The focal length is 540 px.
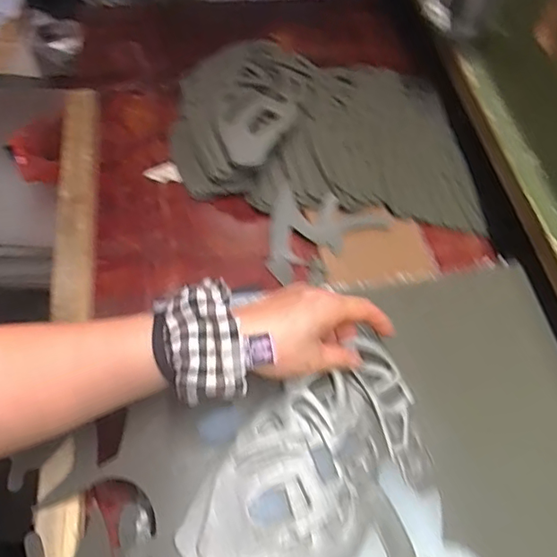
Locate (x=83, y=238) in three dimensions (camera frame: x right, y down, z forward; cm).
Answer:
(-19.4, -4.0, 53.4)

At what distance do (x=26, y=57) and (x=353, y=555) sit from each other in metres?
1.030

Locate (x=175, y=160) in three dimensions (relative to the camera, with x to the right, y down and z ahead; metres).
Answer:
(-0.122, -0.139, 0.632)

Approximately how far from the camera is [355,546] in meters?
0.384

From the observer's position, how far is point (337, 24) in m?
0.801

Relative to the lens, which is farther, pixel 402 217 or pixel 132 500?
pixel 402 217

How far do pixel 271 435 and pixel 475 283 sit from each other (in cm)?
23.7

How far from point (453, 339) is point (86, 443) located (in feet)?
1.041

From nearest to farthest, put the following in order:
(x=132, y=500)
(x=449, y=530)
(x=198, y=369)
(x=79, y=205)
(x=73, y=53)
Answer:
(x=198, y=369) < (x=449, y=530) < (x=132, y=500) < (x=79, y=205) < (x=73, y=53)

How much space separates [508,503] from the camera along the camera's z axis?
0.417 meters

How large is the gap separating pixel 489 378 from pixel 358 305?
0.450ft

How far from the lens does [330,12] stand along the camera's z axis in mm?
814

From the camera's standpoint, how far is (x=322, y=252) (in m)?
0.568

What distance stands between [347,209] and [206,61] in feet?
0.951

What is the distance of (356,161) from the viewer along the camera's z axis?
60.6 cm

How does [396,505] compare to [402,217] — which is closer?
[396,505]

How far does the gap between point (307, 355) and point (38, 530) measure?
0.790ft

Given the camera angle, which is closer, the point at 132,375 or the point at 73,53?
the point at 132,375

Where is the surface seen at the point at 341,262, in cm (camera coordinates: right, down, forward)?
(6.7, -1.7, 56.7)

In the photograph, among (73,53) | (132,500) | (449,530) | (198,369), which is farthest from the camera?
(73,53)

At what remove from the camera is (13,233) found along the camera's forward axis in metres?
1.326

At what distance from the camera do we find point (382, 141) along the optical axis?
0.624 m

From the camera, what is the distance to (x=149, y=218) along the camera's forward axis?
58.8 cm
